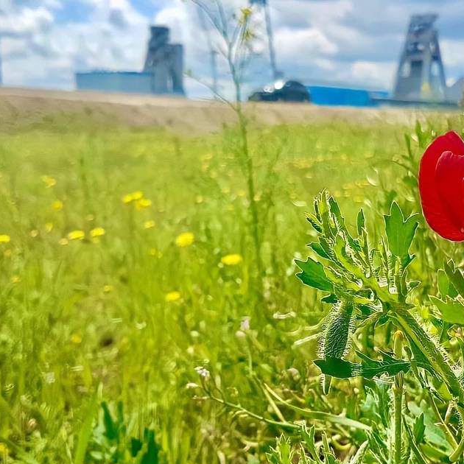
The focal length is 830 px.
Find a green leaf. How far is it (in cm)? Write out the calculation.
Location: (361, 367)
Opposite edges: (314, 364), (409, 366)
Size in the image = √((409 − 314)² + (366 − 364)²) = 95 px
Actual size ≈ 3.9 cm
Distance = focal length × actual size ÷ size in the image = 830 × 3.9 ÷ 95 = 34.1 cm
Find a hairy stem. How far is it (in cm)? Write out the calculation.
Location: (429, 350)
Opposite edges: (399, 310), (462, 392)
Size in the image = √((462 − 399)² + (392 − 310)²) = 103 px
Actual size ≈ 4.3 cm
Distance = focal length × actual size ÷ size in the image = 830 × 4.3 ÷ 103 = 34.7 cm
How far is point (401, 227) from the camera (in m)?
0.333
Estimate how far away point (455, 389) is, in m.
0.346
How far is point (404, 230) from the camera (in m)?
0.333
